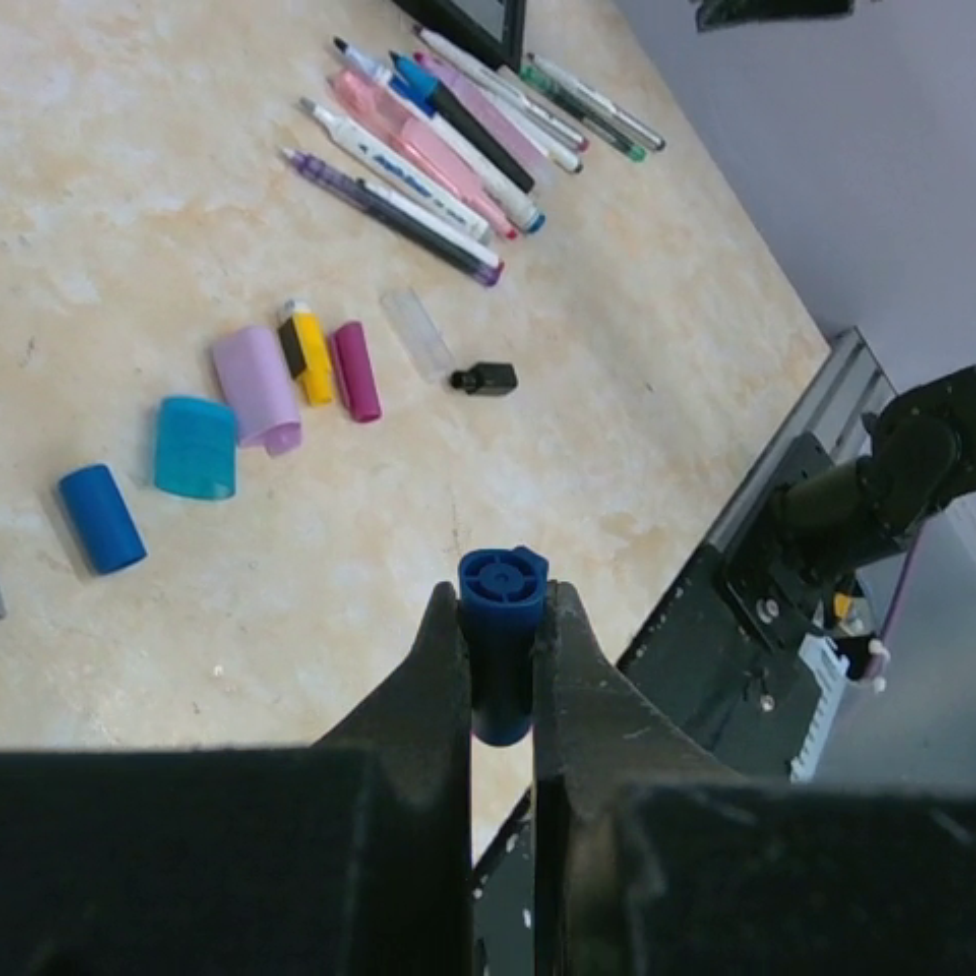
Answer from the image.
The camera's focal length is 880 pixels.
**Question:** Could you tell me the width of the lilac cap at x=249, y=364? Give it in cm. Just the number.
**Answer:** 2.3

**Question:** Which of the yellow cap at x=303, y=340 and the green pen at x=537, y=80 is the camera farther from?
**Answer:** green pen

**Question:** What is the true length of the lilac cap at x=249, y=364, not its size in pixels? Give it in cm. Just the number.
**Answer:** 4.5

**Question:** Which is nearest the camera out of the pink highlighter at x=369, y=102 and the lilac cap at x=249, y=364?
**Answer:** lilac cap

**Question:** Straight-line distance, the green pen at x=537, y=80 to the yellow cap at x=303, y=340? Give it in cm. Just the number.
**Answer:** 31.3

